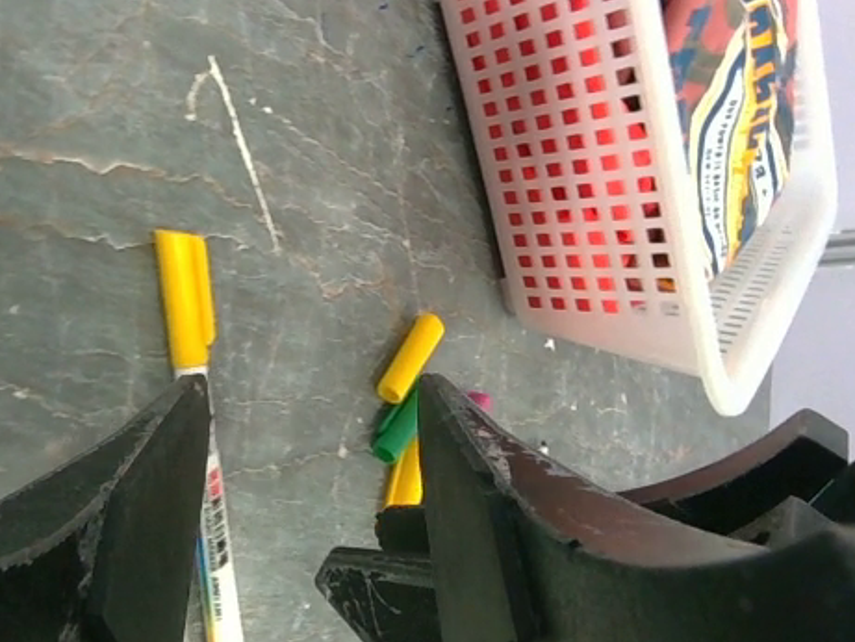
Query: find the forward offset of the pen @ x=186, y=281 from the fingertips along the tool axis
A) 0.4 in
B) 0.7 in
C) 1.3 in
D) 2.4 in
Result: D
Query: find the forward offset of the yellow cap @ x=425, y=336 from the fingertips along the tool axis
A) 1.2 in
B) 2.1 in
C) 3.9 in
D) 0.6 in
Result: C
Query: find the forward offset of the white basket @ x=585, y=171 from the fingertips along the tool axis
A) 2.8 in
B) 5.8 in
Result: B
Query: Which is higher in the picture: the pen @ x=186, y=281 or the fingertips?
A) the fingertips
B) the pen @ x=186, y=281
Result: B
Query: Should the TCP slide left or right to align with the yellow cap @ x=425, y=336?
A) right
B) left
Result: A
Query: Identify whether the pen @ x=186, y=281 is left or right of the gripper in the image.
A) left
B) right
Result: A
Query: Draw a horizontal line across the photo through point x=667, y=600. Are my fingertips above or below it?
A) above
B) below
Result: A
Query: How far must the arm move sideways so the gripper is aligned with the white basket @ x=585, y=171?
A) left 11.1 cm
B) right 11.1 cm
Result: B
